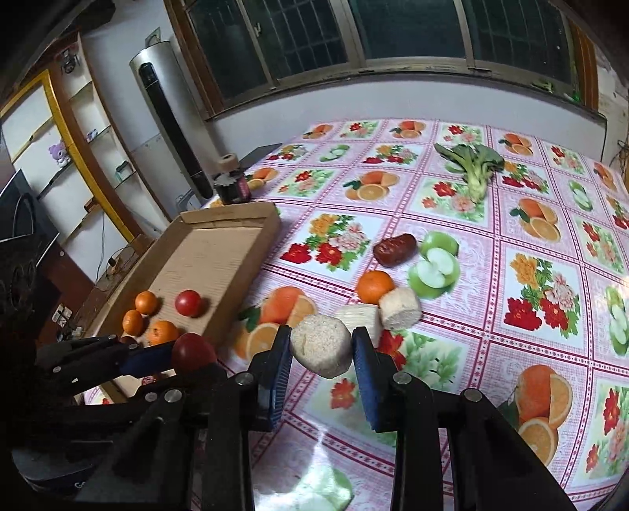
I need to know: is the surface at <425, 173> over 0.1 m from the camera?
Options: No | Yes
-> Yes
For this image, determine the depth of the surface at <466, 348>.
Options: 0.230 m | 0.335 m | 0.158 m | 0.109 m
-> 0.158 m
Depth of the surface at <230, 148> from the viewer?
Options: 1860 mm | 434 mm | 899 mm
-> 1860 mm
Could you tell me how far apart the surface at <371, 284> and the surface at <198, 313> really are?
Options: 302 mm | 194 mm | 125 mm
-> 194 mm
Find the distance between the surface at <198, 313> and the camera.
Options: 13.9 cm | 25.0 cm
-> 25.0 cm
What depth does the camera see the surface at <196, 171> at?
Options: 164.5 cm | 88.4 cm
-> 164.5 cm
